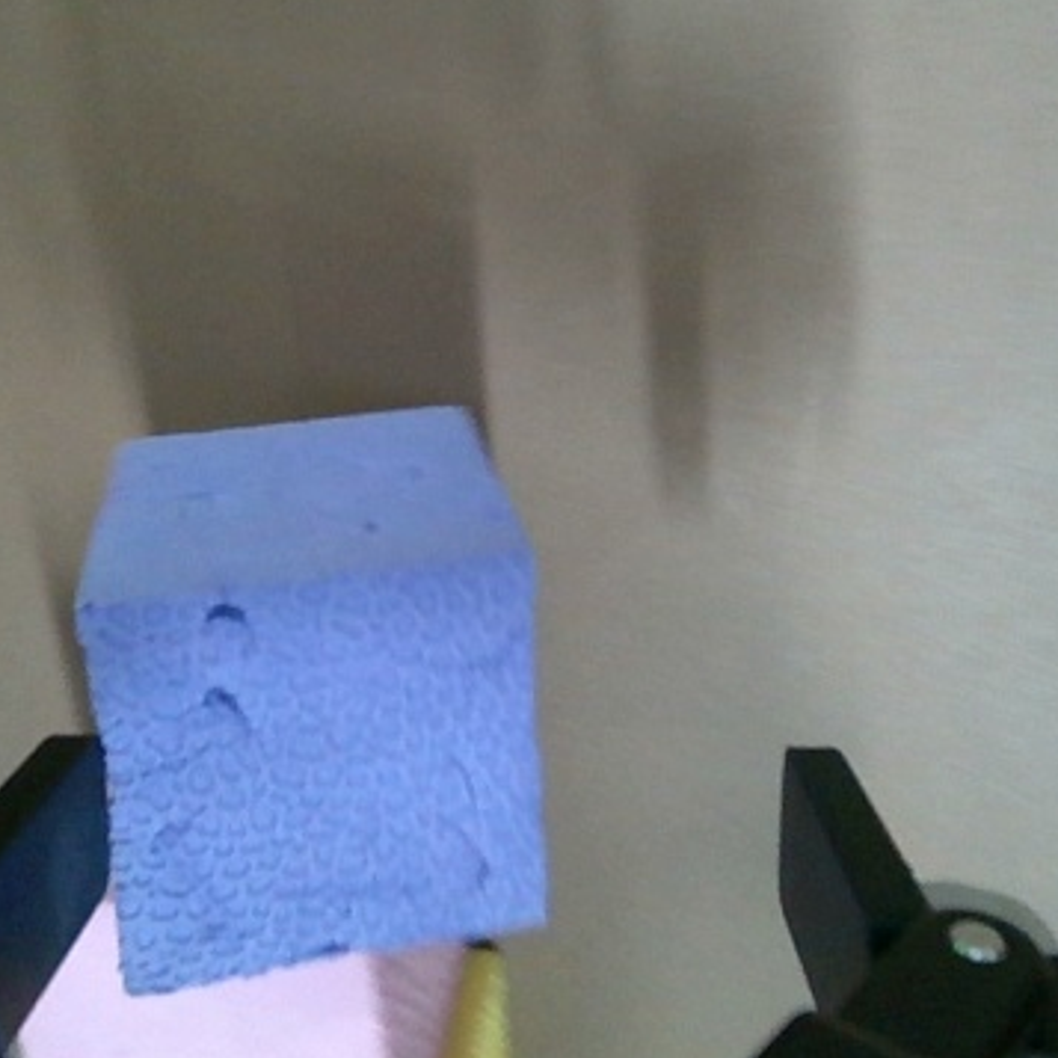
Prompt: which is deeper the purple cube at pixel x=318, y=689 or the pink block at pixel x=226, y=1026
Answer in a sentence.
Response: Measured from the camera, the farther of the purple cube at pixel x=318, y=689 and the pink block at pixel x=226, y=1026 is the pink block.

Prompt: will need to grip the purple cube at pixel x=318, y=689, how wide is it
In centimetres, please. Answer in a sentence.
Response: The true width of the purple cube at pixel x=318, y=689 is 4.8 centimetres.

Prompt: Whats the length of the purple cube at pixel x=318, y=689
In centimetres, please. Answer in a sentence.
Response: The real-world length of the purple cube at pixel x=318, y=689 comes to approximately 7.3 centimetres.

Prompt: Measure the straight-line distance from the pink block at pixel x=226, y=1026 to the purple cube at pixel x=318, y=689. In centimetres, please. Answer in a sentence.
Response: Measured in 3D, the distance from the pink block at pixel x=226, y=1026 to the purple cube at pixel x=318, y=689 is 9.0 centimetres.

